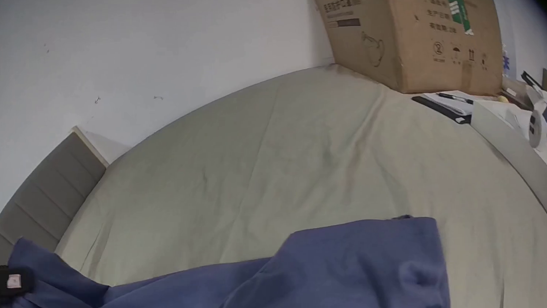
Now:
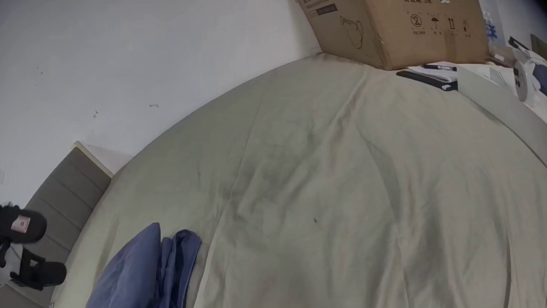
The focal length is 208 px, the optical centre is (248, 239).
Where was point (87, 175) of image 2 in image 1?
[81, 163]
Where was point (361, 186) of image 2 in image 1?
[376, 217]
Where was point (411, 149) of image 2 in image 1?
[424, 183]
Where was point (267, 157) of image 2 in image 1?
[280, 172]
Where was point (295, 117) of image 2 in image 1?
[309, 132]
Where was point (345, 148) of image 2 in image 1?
[361, 174]
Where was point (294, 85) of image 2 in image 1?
[306, 96]
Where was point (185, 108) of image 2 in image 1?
[189, 104]
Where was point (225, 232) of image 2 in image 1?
[235, 248]
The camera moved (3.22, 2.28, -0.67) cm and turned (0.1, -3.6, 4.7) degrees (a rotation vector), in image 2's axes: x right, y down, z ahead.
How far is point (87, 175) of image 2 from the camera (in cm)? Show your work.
Same point in image 1: (81, 163)
Lens distortion: too large to triangulate
Depth ≈ 101.9 cm
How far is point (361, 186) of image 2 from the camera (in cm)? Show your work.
Same point in image 1: (376, 217)
Lens distortion: too large to triangulate
Depth ≈ 21.4 cm
